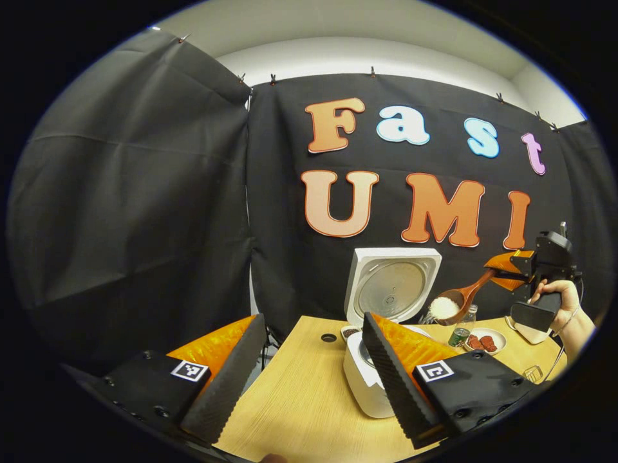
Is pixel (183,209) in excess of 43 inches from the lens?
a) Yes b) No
b)
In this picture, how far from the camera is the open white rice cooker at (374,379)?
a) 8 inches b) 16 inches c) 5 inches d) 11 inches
d)
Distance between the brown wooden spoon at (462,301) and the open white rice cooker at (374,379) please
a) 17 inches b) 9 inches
b)
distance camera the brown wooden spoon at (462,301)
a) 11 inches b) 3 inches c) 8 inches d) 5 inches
a)
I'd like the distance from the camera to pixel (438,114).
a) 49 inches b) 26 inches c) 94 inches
b)
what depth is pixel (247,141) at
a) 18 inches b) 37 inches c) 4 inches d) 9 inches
b)
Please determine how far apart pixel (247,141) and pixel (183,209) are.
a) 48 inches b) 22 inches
b)
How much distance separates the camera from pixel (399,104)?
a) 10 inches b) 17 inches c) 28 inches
c)
